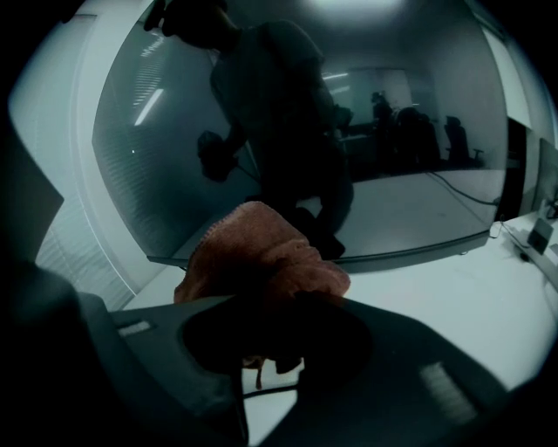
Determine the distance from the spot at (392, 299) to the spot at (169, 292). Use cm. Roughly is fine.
50
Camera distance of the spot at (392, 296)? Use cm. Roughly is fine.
13
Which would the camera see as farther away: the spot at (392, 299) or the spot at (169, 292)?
spot at (169, 292)
